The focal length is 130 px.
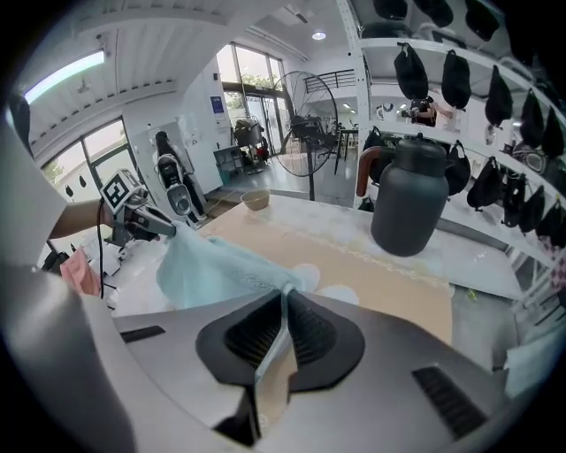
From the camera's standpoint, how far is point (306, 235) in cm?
33.7

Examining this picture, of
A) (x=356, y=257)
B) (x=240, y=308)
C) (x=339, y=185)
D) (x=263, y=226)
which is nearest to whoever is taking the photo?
(x=240, y=308)

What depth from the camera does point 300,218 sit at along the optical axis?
0.404 meters

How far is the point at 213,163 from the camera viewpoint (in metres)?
2.590

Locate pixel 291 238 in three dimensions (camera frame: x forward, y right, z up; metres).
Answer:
(0.337, 0.013, -0.035)

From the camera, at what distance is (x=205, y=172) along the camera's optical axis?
2.459 meters

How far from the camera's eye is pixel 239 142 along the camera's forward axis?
311.7 cm

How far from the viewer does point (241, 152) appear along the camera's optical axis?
3332 millimetres

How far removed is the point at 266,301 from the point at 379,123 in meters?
0.783

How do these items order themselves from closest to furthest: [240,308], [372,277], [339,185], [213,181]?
[240,308], [372,277], [339,185], [213,181]

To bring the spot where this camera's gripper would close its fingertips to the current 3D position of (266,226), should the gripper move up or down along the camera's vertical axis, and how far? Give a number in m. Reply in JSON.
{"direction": "up", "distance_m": 0.047}

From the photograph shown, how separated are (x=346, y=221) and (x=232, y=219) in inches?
15.02

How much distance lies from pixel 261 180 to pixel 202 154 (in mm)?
1390

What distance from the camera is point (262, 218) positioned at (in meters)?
0.445

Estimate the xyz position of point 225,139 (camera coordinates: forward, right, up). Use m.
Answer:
(2.920, -1.556, 2.206)

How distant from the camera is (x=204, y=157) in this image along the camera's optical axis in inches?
94.39

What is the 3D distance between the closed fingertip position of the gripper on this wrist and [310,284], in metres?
0.143

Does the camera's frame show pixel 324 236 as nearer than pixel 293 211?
Yes

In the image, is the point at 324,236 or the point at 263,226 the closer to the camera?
the point at 324,236

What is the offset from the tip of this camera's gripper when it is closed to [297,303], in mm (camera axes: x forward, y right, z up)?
(-19, 15, -3)

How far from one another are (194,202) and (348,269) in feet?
7.790

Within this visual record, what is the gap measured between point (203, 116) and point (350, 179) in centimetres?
341.1

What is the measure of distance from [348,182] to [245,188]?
1.885 meters

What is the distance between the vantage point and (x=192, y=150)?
7.024 feet

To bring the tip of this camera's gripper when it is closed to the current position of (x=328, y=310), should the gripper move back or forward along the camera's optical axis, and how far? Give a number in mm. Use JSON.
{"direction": "back", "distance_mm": 35}

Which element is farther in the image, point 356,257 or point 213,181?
point 213,181

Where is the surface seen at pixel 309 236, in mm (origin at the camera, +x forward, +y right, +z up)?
(332, 58, -30)
